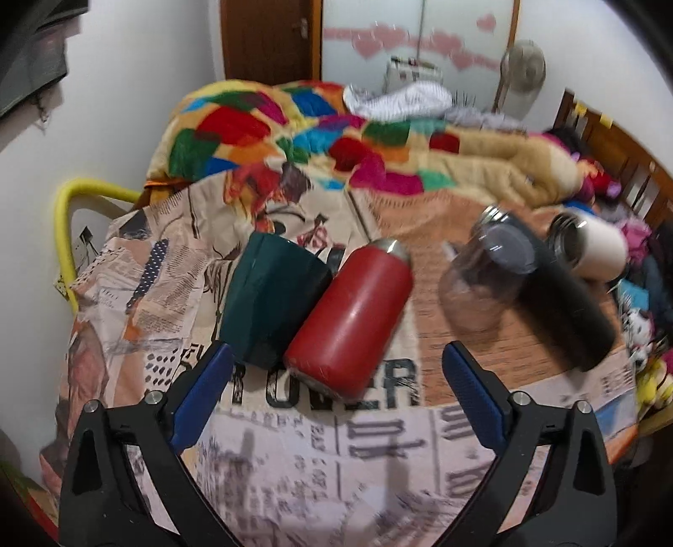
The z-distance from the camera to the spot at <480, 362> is 19.3 cm.
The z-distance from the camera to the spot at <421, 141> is 59.0 cm.
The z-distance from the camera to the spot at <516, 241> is 16.7 cm.
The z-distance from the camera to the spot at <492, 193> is 50.1 cm.
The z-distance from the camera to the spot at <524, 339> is 20.3 cm.
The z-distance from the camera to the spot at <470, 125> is 57.8 cm.
